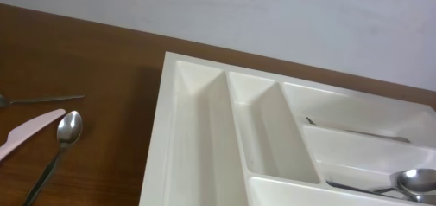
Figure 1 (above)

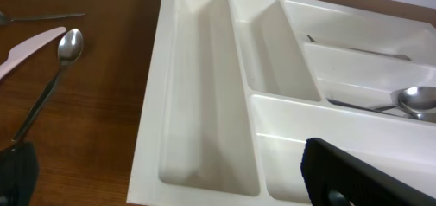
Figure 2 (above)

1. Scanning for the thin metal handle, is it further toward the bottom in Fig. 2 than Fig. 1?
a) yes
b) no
b)
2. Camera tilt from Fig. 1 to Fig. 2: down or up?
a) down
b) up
a)
